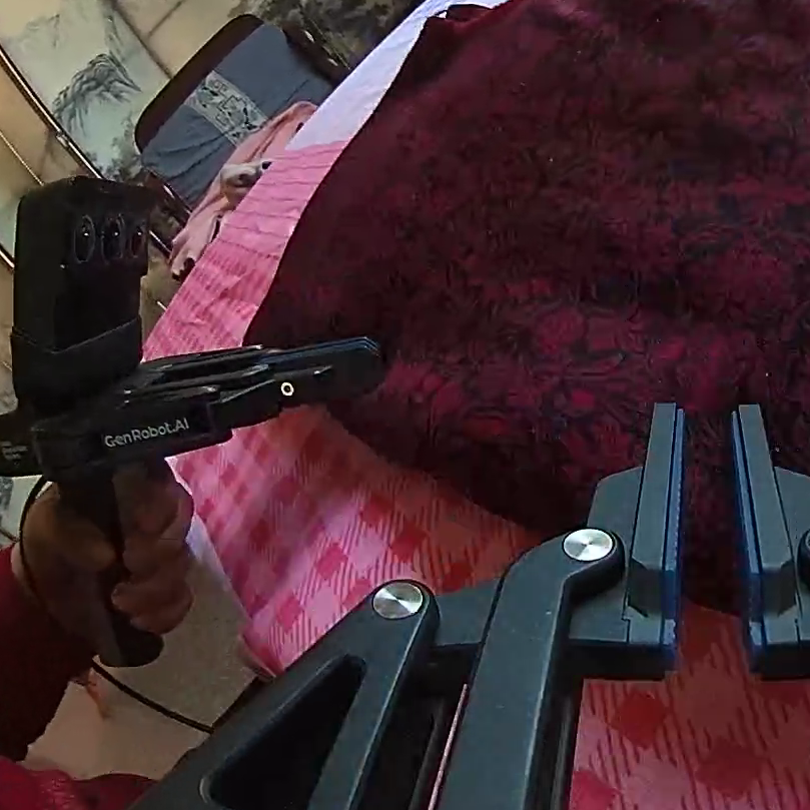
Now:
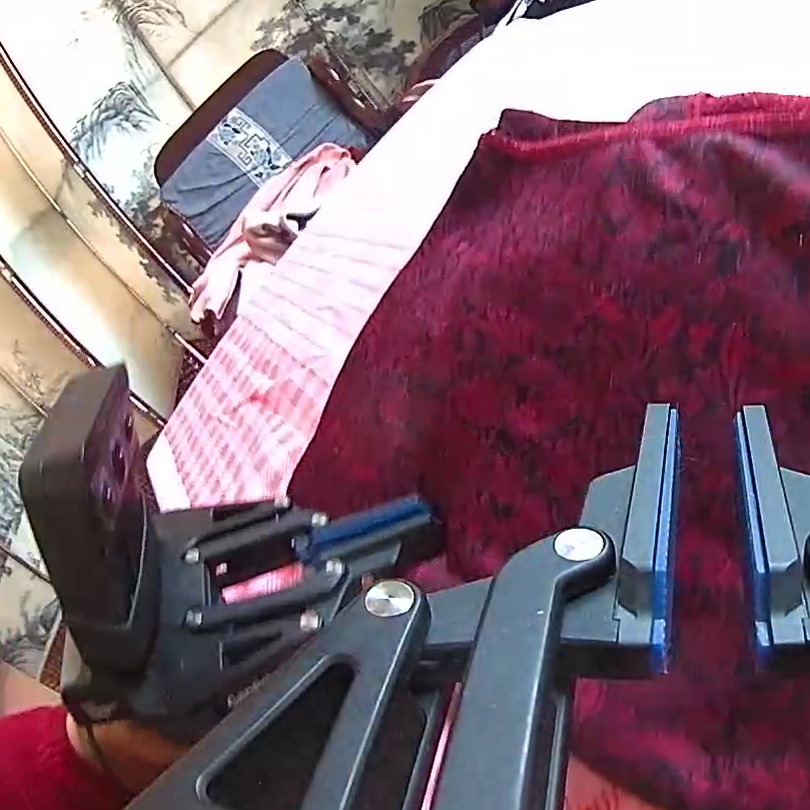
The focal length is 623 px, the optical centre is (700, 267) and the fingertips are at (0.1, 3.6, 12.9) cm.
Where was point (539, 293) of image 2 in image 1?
[470, 129]
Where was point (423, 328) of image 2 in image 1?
[369, 181]
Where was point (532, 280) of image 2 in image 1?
[463, 117]
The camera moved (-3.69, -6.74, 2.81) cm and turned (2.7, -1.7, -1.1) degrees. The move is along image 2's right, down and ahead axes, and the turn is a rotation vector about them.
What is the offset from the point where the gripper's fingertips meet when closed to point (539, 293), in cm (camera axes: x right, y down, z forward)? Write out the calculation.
In image 1: (470, 129)
Lens distortion: too large to triangulate
Depth by eye ≈ 22.6 cm
Right of the camera ≈ -6.0 cm
Down from the camera ≈ 1.0 cm
From the fingertips = (right, down, depth) - fingertips = (-6.0, 1.0, 22.6) - (0.1, 3.6, 12.9) = (-6.1, -2.6, 9.7) cm
Would the fingertips close on that exact spot? no
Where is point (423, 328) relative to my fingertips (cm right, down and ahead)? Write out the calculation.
In image 1: (369, 181)
Lens distortion: too large to triangulate
Depth by eye ≈ 24.7 cm
Right of the camera ≈ -11.9 cm
Down from the camera ≈ 2.6 cm
From the fingertips = (right, down, depth) - fingertips = (-11.9, 2.6, 24.7) - (0.1, 3.6, 12.9) = (-12.0, -1.0, 11.8) cm
Would the fingertips close on that exact spot? no
